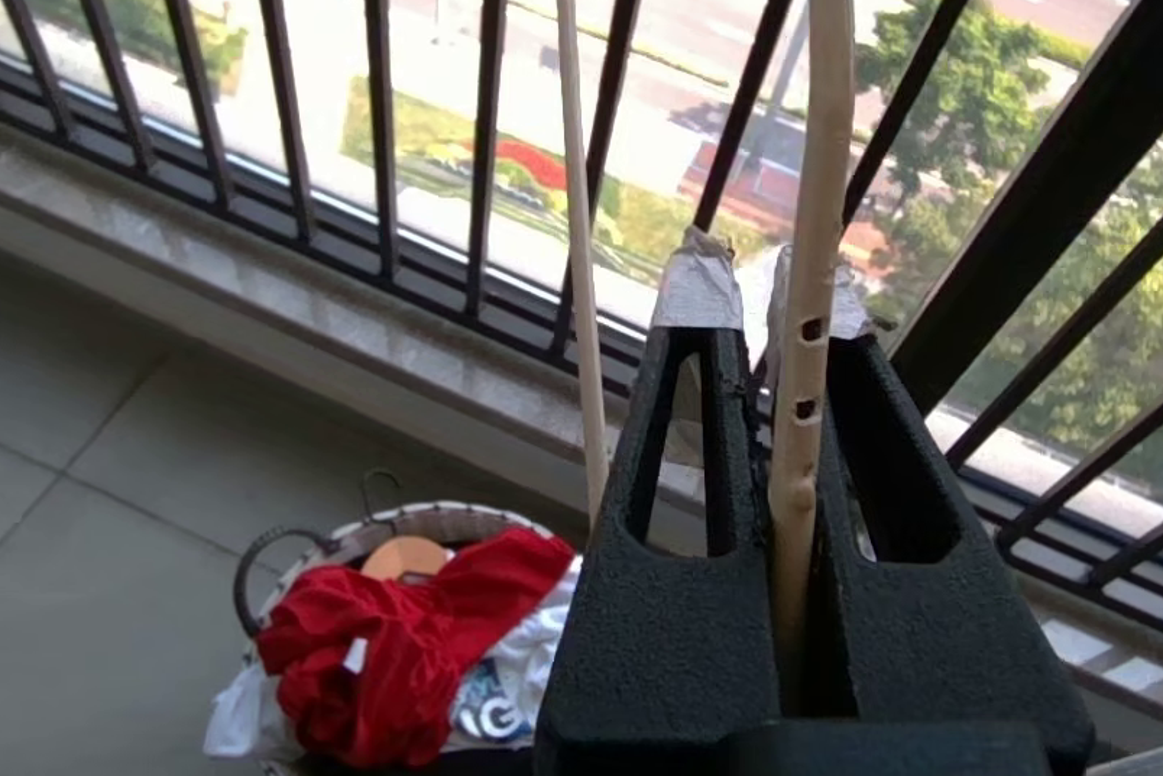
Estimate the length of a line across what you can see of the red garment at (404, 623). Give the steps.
Real span ~ 18.2 cm
Opposite edges: (323, 567), (469, 669)
Span in the image = sqrt((469 - 323)**2 + (669 - 567)**2) = 178 px
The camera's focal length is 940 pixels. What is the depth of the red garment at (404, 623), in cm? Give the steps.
Distance from the camera = focal length * real span / span in the image = 940 * 18.2 / 178 = 96.1 cm
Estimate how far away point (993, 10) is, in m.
0.726
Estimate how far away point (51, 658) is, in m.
1.239
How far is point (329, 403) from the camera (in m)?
1.427
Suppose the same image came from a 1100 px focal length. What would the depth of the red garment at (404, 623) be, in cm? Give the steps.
Distance from the camera = focal length * real span / span in the image = 1100 * 18.2 / 178 = 112.5 cm
